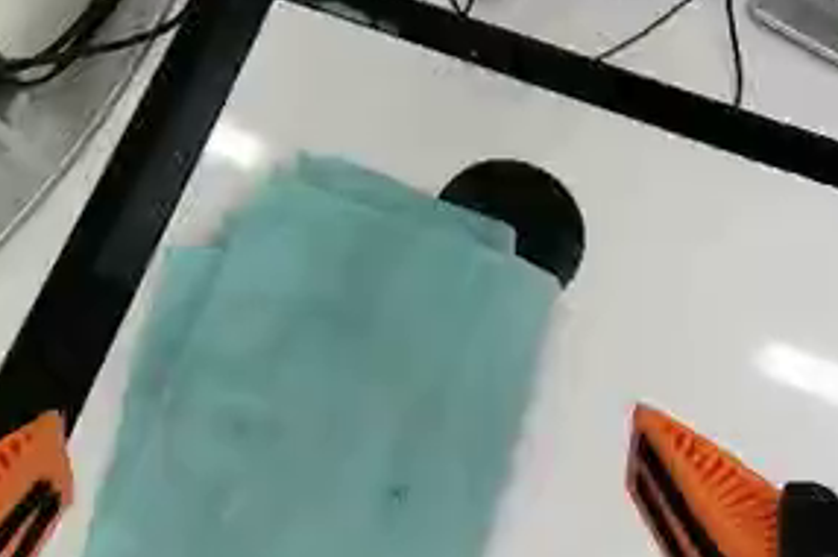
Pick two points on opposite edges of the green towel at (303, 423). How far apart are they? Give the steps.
Actual size ≈ 19.9 cm
Edges: (133, 373), (501, 482)
Apparent size = sqrt((501 - 133)^2 + (482 - 373)^2) = 384 px
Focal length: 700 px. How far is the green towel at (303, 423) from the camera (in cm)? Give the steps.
Distance = focal length * actual size / apparent size = 700 * 19.9 / 384 = 36.3 cm
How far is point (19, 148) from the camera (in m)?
0.451
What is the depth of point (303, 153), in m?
0.404
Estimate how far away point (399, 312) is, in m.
0.371
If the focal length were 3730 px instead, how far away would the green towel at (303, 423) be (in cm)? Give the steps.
Distance = focal length * actual size / apparent size = 3730 * 19.9 / 384 = 193.3 cm
